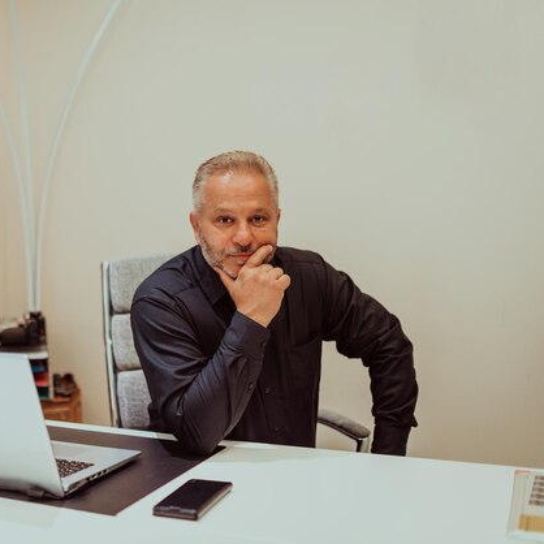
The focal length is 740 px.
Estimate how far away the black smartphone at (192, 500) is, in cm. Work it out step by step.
Edge pixels: (152, 514), (232, 483)
Actual span parallel to the image plane ≈ 13.6 cm
Span in the image = √((232 - 152)² + (514 - 483)²) = 86 px
Depth = focal length · actual span / span in the image = 740 · 13.6 / 86 = 117.0 cm
